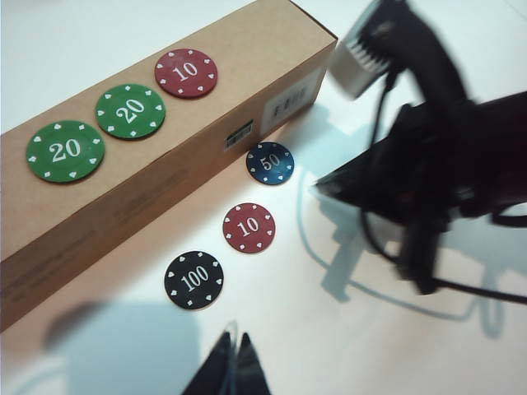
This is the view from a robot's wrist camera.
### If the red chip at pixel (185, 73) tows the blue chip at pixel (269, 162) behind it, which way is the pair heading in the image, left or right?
left

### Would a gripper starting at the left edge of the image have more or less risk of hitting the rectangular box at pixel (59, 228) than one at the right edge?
more

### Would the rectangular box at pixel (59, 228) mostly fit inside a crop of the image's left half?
yes

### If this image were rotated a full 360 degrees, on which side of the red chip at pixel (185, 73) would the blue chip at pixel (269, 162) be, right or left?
right

